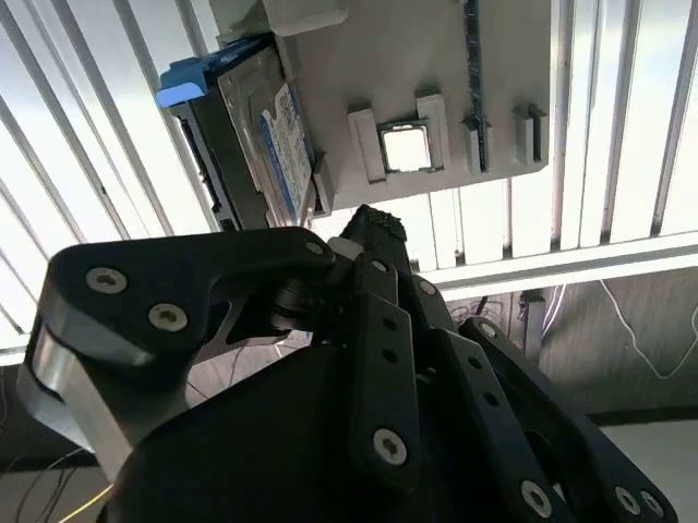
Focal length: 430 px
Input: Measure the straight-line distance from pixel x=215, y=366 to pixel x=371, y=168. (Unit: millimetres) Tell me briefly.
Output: 1483 millimeters or so.
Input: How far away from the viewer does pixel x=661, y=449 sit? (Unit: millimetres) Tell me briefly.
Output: Somewhere near 1623 millimeters.
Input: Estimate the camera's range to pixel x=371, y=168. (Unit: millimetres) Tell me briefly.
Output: 316 millimeters from the camera.
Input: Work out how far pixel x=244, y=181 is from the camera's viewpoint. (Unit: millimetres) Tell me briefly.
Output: About 176 millimeters from the camera.
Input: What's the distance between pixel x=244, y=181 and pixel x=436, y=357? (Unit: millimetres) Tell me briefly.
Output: Somewhere around 112 millimeters.
